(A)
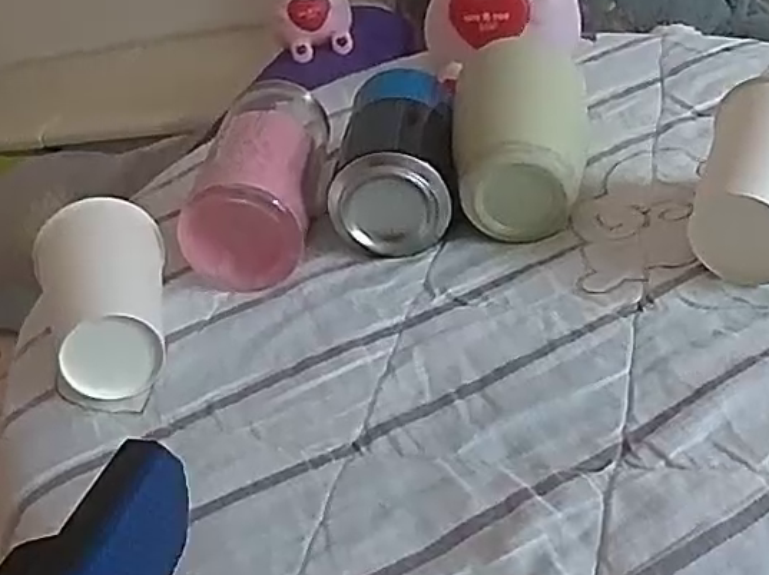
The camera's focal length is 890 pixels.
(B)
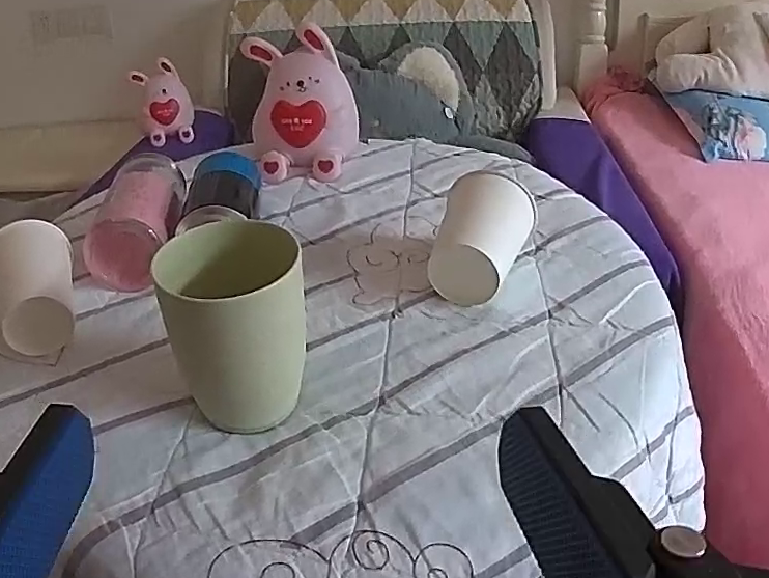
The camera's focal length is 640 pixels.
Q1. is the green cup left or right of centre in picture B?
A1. Left.

